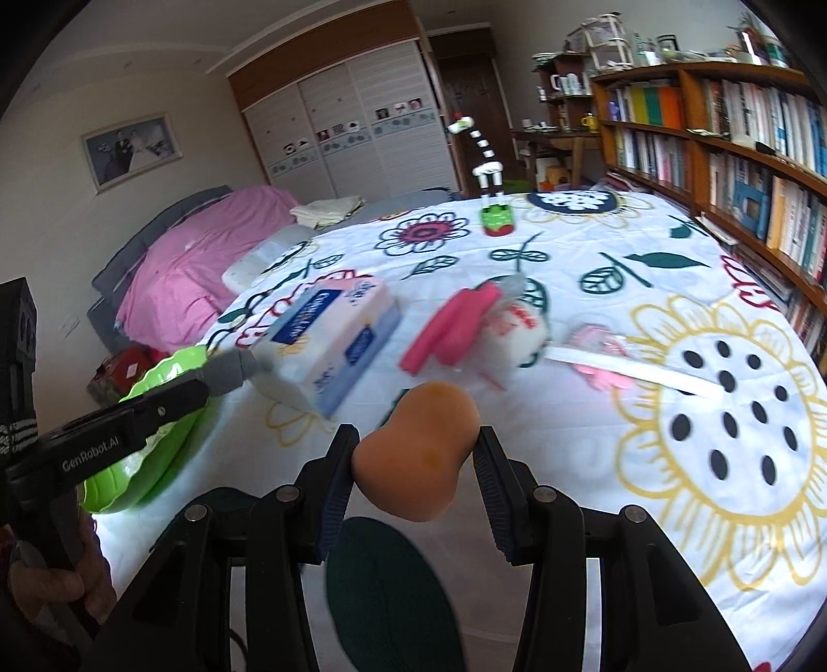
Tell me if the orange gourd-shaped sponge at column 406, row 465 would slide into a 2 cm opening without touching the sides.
No
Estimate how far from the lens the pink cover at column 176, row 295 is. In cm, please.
Seen from the camera, the pink cover at column 176, row 295 lies at a depth of 117.9 cm.
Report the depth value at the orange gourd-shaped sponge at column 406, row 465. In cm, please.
From the viewpoint of this photo, the orange gourd-shaped sponge at column 406, row 465 is 9.3 cm away.
